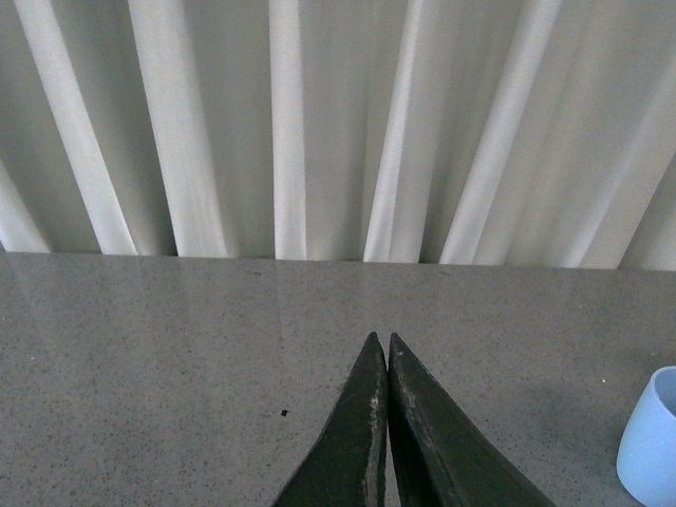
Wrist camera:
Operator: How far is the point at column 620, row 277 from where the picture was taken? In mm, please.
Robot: The depth is 634 mm.
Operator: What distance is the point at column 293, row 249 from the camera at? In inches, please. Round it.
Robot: Its depth is about 25 in.
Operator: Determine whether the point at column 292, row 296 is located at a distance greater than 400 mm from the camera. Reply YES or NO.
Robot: YES
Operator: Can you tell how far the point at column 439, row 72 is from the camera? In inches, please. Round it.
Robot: Close to 19 in.
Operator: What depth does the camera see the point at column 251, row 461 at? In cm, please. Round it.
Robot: Depth: 37 cm.
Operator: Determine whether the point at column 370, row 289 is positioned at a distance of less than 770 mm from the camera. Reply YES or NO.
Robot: YES
